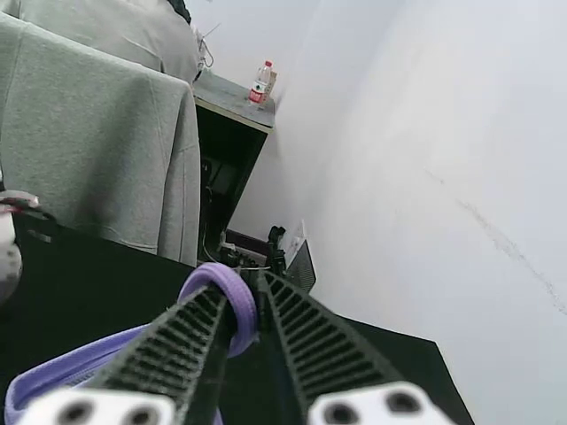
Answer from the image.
How far does the point at (x=402, y=110) lie from the point of view of this shot?
About 126.4 centimetres.
Estimate the true distance between the point at (x=405, y=142) and the point at (x=411, y=32).
Looks like 50.3 centimetres.
For the log: distance between the point at (x=402, y=110) and the point at (x=306, y=79)?
It's about 66.4 centimetres.
Give me the depth of the point at (x=411, y=32).
Approximately 141.8 centimetres.
Need depth of the point at (x=306, y=79) from the camera.
It's roughly 180.7 centimetres from the lens.
